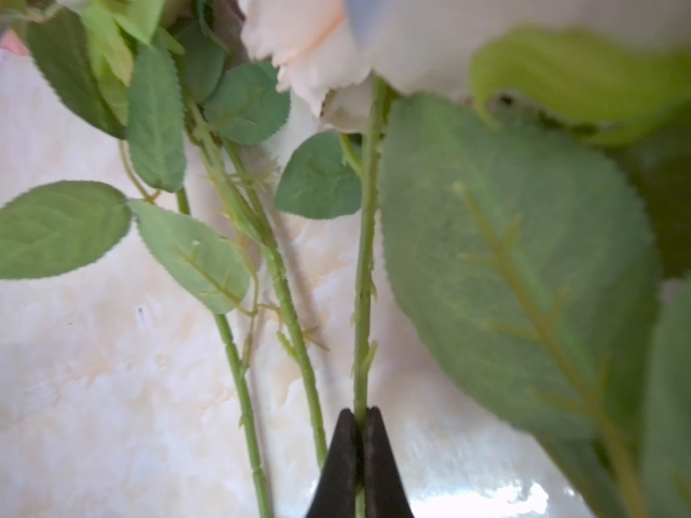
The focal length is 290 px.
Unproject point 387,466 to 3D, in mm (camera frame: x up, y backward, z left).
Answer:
(-47, -69, -10)

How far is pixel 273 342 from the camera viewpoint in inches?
5.34

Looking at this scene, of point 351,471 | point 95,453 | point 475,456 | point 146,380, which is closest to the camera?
point 351,471

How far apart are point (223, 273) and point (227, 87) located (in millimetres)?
70

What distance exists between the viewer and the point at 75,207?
11.4 centimetres

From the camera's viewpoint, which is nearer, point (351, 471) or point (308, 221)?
point (351, 471)

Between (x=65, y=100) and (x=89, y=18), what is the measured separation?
0.090ft

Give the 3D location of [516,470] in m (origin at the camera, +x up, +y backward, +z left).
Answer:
(-0.068, -0.097, -0.059)

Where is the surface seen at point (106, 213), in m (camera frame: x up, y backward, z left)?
(0.017, -0.117, 0.093)

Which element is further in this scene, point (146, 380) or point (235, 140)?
point (146, 380)

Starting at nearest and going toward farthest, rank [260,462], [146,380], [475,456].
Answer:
[475,456], [260,462], [146,380]

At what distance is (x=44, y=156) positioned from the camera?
20.9 cm

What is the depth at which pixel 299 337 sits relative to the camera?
0.123m

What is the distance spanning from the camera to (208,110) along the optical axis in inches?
4.59

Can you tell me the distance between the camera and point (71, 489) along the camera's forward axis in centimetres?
20.5

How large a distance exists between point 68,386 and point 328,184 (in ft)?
0.757

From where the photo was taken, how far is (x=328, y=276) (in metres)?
0.124

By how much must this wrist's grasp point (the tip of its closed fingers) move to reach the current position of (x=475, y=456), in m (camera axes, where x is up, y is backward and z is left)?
(-0.016, -0.008, -0.044)

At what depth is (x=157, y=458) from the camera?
0.169 m

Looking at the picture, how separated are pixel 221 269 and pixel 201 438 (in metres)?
0.094

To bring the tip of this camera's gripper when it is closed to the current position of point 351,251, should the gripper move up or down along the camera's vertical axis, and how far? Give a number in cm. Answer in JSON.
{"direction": "up", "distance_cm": 5.4}

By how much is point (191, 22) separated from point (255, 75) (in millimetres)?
27

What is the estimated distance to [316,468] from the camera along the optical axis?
128 millimetres

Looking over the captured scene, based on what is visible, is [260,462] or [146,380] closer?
[260,462]

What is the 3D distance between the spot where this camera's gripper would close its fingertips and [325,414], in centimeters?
3.6

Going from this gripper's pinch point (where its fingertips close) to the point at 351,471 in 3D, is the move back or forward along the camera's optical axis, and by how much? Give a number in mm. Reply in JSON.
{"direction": "back", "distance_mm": 26}
